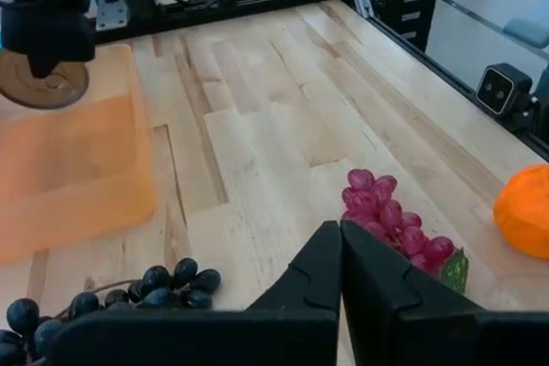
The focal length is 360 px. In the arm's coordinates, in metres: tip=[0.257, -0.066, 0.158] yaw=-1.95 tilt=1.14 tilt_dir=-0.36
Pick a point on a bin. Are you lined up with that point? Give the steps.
Bin: at (47, 178)
Going straight down, the gripper lands: below the picture
Error right in the picture ≈ -0.296 m
Error up in the picture ≈ 0.203 m
Picture right, in the arm's axes = (cos(yaw), sin(yaw)) = (cos(-1.95), sin(-1.95)) = (-0.370, -0.929)
Picture up, in the arm's axes = (-sin(yaw), cos(yaw)) = (0.929, -0.370)
Move = error right * picture right + error up * picture up = -0.296 * (-0.370, -0.929) + 0.203 * (0.929, -0.370) = (0.298, 0.200) m
New position = tip + move = (0.257, -0.066) + (0.298, 0.200) = (0.555, 0.134) m
Length of the move = sqrt(0.298^2 + 0.200^2) = 0.359 m
Lined up (within 0.02 m)? 0.359 >= 0.02, so no
